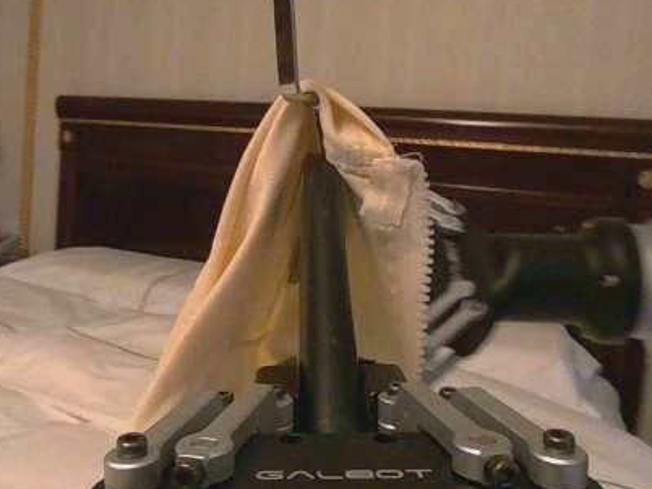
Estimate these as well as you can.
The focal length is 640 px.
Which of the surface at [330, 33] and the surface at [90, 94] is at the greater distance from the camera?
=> surface at [90, 94]
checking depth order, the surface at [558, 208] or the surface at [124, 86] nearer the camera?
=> surface at [558, 208]
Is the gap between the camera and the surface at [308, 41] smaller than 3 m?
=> Yes.
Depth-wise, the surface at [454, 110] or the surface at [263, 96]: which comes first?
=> surface at [454, 110]
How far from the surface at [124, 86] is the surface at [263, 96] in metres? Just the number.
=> 0.56
